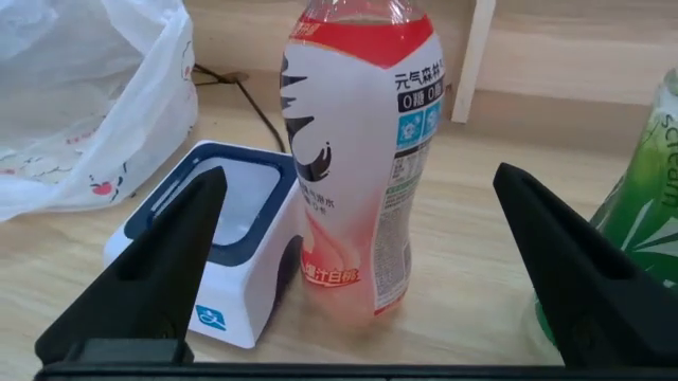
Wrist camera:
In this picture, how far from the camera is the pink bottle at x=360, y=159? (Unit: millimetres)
129
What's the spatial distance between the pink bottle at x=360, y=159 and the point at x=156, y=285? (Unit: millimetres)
79
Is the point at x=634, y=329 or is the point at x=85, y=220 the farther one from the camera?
point at x=85, y=220
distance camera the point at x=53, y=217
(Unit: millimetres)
304
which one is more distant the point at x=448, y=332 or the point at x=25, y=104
point at x=25, y=104
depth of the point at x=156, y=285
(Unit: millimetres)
74
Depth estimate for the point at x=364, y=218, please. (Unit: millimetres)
152
